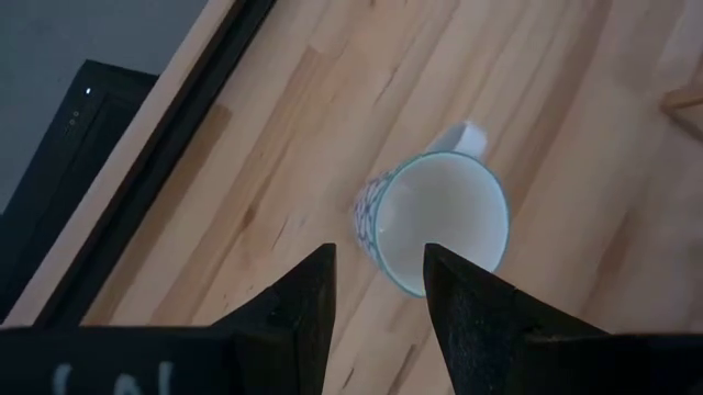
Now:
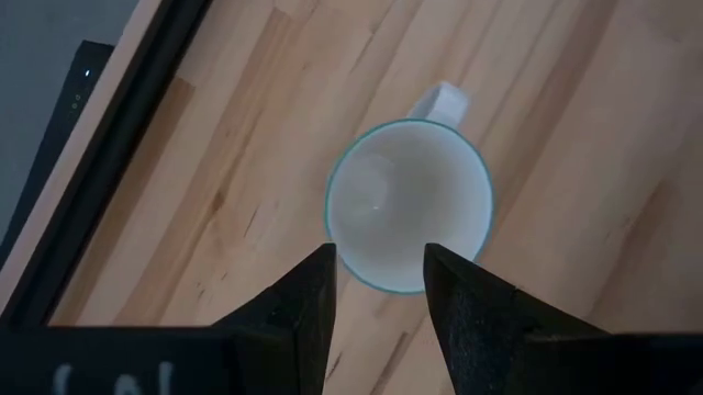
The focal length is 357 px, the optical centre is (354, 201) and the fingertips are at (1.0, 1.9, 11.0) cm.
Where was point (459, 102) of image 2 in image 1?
[482, 138]
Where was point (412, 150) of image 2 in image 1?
[444, 177]
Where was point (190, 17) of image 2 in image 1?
[235, 49]
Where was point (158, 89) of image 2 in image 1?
[201, 112]
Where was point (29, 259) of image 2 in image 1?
[70, 263]
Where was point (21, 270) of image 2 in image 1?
[62, 272]
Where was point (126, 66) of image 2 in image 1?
[178, 89]
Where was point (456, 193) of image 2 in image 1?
[478, 215]
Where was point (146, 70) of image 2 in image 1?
[193, 94]
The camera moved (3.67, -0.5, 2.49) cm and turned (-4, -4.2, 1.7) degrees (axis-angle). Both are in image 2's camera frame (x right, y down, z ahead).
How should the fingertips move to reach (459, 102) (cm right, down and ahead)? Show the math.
Match in image 1: (482, 138)
Lens distortion: small
With the camera's turn undone = (482, 138) rotated by (4, 4.2, -1.7) degrees = (512, 105)
Parallax in x = 512 − 459 = 53 px
Pixels from centre = 512 − 354 = 158 px
Depth = (focal length × move right − pixels from centre × move ahead) / parallax = (357 × 3.67 − 158 × 2.49) / 53 = (1310.19 − 393.42) / 53 = 916.77 / 53 = 17.3 cm
Right of the camera = (x − centre x) × depth / focal length = (459 − 354) × 17.3 / 357 = 5.1 cm
Down from the camera = (y − centre y) × depth / focal length = (102 − 201) × 17.3 / 357 = -4.8 cm
From the fingertips = (right, down, depth) − fingertips = (5.1, -4.8, 17.3) − (1.0, 1.9, 11.0) = (4.1, -6.7, 6.3) cm
Between the fingers? no
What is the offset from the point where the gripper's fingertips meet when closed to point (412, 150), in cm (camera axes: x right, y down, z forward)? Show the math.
Match in image 1: (444, 177)
Lens distortion: small
With the camera's turn undone = (444, 177) rotated by (4, 4.2, -1.7) degrees = (472, 148)
Parallax in x = 472 − 412 = 60 px
Pixels from centre = 472 − 354 = 118 px
Depth = (focal length × move right − pixels from centre × move ahead) / parallax = (357 × 3.67 − 118 × 2.49) / 60 = (1310.19 − 293.82) / 60 = 1016.37 / 60 = 16.9 cm
Right of the camera = (x − centre x) × depth / focal length = (412 − 354) × 16.9 / 357 = 2.7 cm
Down from the camera = (y − centre y) × depth / focal length = (150 − 201) × 16.9 / 357 = -2.4 cm
From the fingertips = (right, down, depth) − fingertips = (2.7, -2.4, 16.9) − (1.0, 1.9, 11.0) = (1.7, -4.3, 5.9) cm
Between the fingers? no
